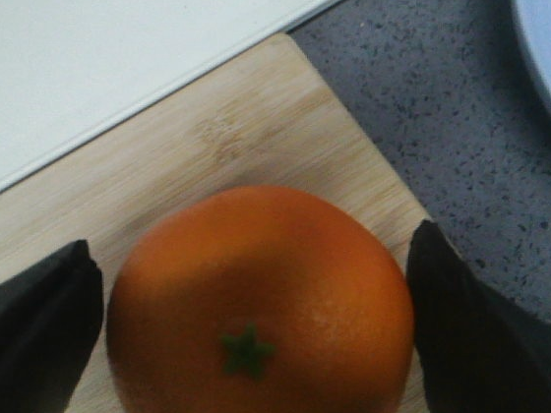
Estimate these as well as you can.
Which is closer to where the photo was taken from, the spot at (291, 325) or the spot at (396, 64)? Use a full sentence. Comparing how far the spot at (291, 325) and the spot at (396, 64) are from the camera, the nearer is the spot at (291, 325).
What depth would a depth sensor at the camera report for the spot at (396, 363)? Use a full sentence. The image puts the spot at (396, 363) at a depth of 9.6 cm.
Give the depth of the spot at (261, 285) relative to the camera. Use a full sentence. The estimated depth of the spot at (261, 285) from the camera is 9.2 cm.
Determine the distance from the spot at (261, 285) to the spot at (291, 325). Use a full sentence. The Euclidean distance from the spot at (261, 285) to the spot at (291, 325) measures 0.9 cm.
So how far away from us is the spot at (535, 196) in this picture? Use a full sentence. From the viewpoint of this photo, the spot at (535, 196) is 17.5 cm away.
I'm checking: the spot at (505, 238) further than 13 cm from the camera? (yes/no) yes
What's the as-the-crow-flies distance from the spot at (535, 196) to the spot at (505, 238)? Use a full sentence. A straight line from the spot at (535, 196) to the spot at (505, 238) would be 2.0 cm long.
In three-dimensional space, how far apart are the spot at (396, 64) and the spot at (512, 237)? Use a full sentence. Taking depth into account, the spot at (396, 64) and the spot at (512, 237) are 7.6 cm apart.
